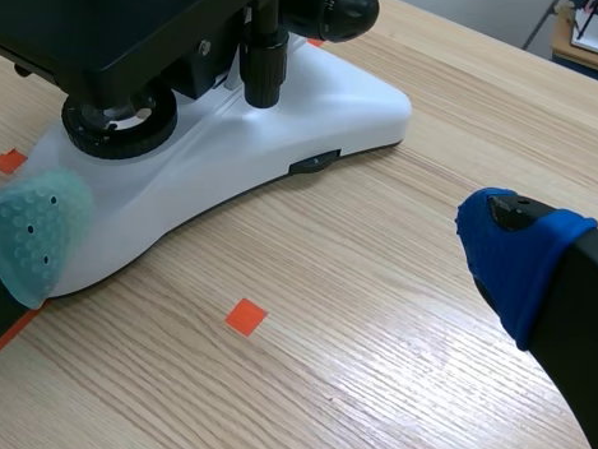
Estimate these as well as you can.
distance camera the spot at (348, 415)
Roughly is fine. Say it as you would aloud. Twenty-nine centimetres
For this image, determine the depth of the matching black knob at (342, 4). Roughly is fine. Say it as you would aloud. Twenty-seven centimetres
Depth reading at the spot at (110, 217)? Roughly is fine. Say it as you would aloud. Twenty-eight centimetres
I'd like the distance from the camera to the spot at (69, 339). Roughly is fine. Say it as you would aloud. Thirty centimetres
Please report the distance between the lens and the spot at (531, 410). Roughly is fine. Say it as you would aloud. Thirty centimetres
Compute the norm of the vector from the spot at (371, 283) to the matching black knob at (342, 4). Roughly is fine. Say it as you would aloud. Eighteen centimetres
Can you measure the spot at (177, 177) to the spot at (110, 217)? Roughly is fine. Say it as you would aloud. Four centimetres
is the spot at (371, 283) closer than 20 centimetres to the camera No
